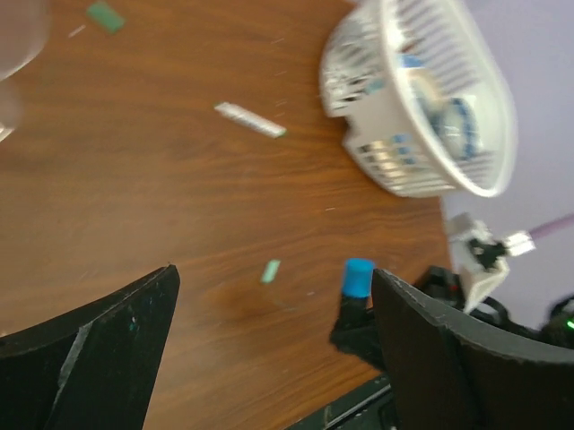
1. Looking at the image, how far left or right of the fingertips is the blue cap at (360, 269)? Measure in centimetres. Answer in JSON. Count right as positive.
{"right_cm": 7.0}
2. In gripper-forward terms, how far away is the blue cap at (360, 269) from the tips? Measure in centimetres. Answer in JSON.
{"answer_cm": 9.6}
